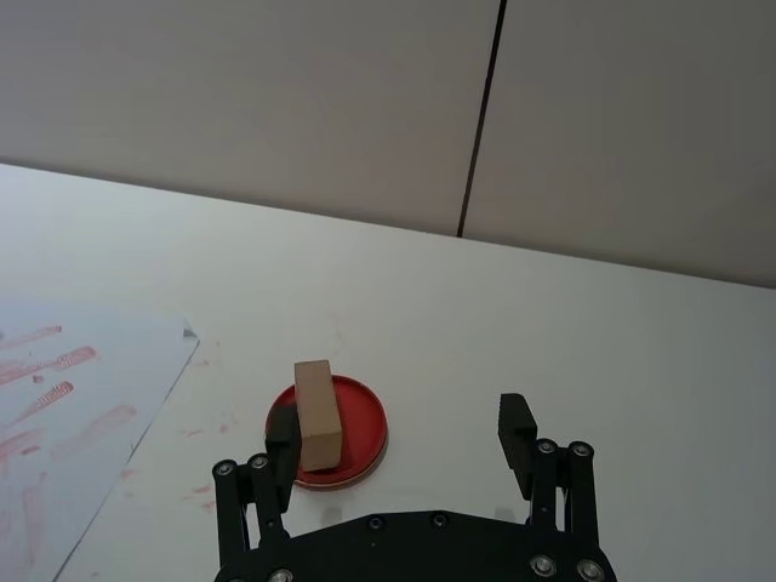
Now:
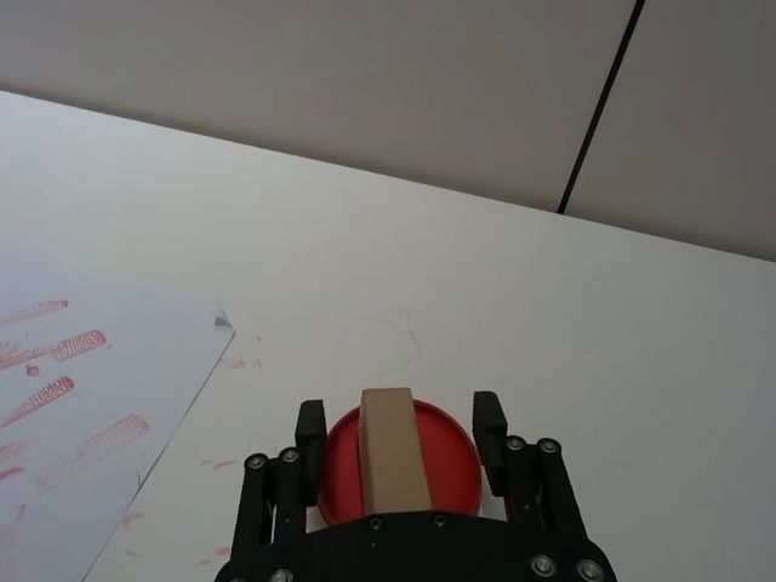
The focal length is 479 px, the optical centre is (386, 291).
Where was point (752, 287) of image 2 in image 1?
[600, 283]
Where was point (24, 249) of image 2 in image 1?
[19, 288]
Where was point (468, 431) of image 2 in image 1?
[382, 398]
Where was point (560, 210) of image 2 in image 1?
[459, 234]
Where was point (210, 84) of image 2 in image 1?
[168, 147]
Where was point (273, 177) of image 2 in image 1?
[225, 221]
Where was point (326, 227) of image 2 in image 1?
[270, 257]
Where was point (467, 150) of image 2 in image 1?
[381, 191]
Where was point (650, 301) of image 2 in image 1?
[523, 297]
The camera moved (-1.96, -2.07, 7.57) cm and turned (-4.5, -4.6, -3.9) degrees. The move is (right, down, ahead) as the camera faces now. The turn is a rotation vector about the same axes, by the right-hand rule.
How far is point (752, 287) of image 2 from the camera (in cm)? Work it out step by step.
Match in image 1: (600, 283)
Lens distortion: small
With the camera's turn undone = (600, 283) rotated by (4.5, 4.6, 3.9) degrees = (650, 261)
Disparity in x = 650 - 752 = -102 px
Pixels from centre = 650 - 386 = 264 px
Depth = (focal length * move right - pixels from centre * move ahead) / disparity = (479 * (-1.96) - 264 * 7.57) / (-102) = (-938.84 - 1998.48) / (-102) = -2937.32 / (-102) = 28.8 cm
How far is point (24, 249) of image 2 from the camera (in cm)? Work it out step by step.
Match in image 1: (19, 288)
Lens distortion: small
With the camera's turn undone = (19, 288) rotated by (4.5, 4.6, 3.9) degrees = (77, 229)
Disparity in x = 77 - 24 = 53 px
Pixels from centre = 77 - 386 = -309 px
Depth = (focal length * move right - pixels from centre * move ahead) / disparity = (479 * (-1.96) - (-309) * 7.57) / 53 = (-938.84 - (-2339.13)) / 53 = 1400.29 / 53 = 26.4 cm
